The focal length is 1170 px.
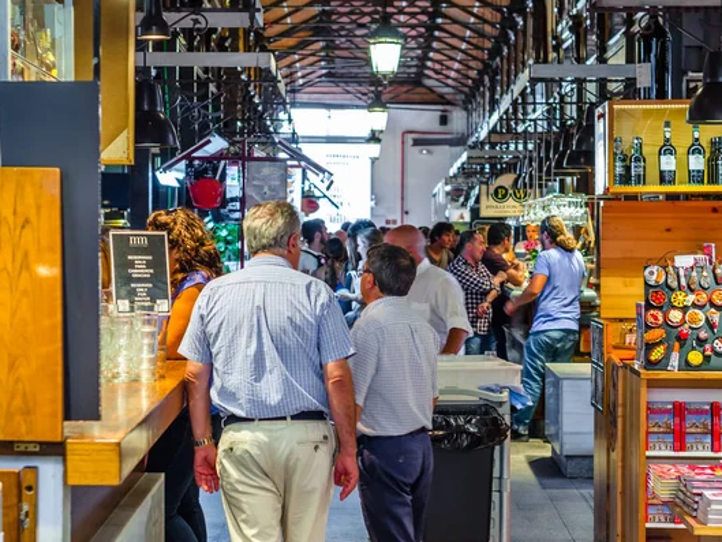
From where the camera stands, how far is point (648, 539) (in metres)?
5.32

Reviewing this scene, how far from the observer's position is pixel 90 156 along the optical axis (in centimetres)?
261

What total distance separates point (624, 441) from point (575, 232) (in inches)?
451

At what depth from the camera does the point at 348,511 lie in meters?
6.90

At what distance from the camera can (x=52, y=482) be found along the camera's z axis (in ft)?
8.57

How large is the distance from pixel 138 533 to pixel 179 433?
1.12 m

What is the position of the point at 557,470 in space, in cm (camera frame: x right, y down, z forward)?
(140, 142, 834)

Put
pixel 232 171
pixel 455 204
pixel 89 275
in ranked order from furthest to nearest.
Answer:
pixel 455 204, pixel 232 171, pixel 89 275

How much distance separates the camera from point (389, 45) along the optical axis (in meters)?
8.51

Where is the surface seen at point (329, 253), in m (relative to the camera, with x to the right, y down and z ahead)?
(-0.32, -0.18, 11.94)

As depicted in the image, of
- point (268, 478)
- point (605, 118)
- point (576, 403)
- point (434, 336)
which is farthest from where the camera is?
point (576, 403)

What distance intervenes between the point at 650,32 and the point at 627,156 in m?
3.68

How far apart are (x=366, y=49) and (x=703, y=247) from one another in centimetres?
1860

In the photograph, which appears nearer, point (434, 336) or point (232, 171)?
point (434, 336)

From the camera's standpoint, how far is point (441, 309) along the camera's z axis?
693 cm

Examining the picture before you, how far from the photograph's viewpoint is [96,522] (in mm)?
3224

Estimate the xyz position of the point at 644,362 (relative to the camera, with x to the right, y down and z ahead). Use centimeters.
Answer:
(123, 39, 505)

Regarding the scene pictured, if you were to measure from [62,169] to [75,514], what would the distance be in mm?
933

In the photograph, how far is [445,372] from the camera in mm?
5700

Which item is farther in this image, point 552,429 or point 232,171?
point 232,171

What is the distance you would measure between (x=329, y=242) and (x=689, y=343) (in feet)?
23.3

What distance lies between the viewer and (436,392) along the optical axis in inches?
190

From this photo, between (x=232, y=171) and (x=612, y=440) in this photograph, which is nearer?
(x=612, y=440)
